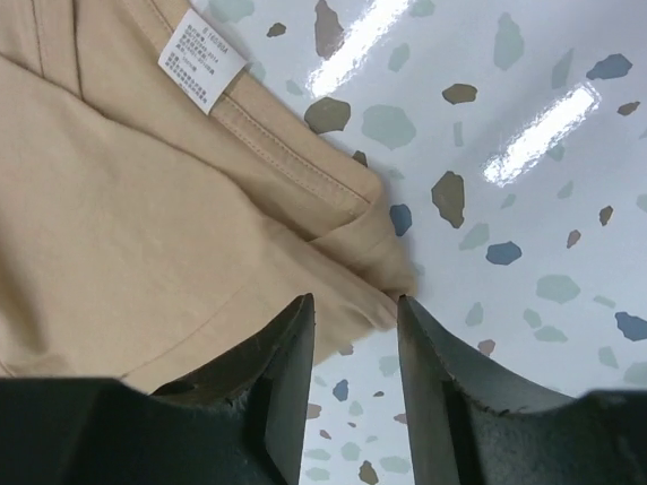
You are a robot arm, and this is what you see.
- the beige t-shirt seen at (157,226) L/R of the jaws: Left
- the small white tag seen at (197,59) left/right of gripper: Left
- fingertip advance needed to reach the small white tag seen at (197,59): 111 millimetres
